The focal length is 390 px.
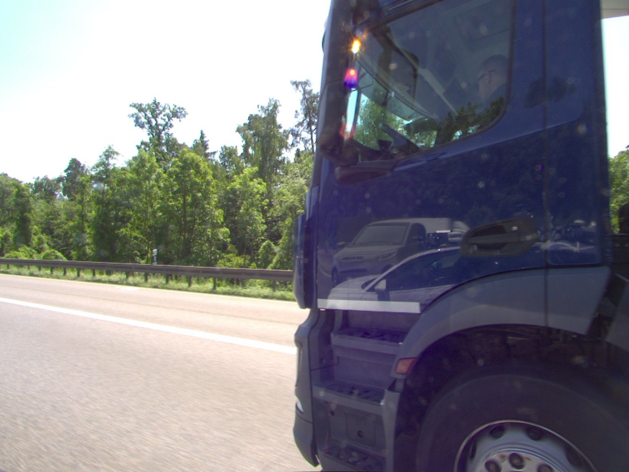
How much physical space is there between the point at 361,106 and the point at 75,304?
11006 mm

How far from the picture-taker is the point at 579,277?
4.62ft

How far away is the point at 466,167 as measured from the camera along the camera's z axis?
1677 millimetres

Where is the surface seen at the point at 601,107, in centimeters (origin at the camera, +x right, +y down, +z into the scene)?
(109, -47, 141)

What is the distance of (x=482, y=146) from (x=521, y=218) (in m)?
0.46

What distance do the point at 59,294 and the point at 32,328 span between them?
19.3 feet

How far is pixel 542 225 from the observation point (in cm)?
149

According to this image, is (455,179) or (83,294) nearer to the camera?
(455,179)

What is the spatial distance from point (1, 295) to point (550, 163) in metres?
14.8

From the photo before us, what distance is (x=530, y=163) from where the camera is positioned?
154 centimetres

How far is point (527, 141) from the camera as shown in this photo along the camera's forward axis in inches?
60.9

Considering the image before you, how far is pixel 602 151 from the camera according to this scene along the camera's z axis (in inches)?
55.4

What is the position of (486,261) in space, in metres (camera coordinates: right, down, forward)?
(0.75, 0.11, 1.64)

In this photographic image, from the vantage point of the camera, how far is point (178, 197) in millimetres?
31504

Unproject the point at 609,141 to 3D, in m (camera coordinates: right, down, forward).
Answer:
(1.10, -0.34, 1.39)

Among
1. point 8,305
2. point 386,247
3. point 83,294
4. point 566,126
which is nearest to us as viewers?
point 566,126

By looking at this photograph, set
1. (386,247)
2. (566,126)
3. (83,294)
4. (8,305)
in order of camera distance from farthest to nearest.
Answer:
(83,294) > (8,305) > (386,247) > (566,126)

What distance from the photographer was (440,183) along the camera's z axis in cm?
174

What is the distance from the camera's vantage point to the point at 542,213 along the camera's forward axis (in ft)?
4.96

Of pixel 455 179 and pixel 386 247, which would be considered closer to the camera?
pixel 455 179

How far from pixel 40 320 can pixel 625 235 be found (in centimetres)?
969

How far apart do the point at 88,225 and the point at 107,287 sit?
2970cm

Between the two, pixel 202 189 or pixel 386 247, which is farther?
pixel 202 189
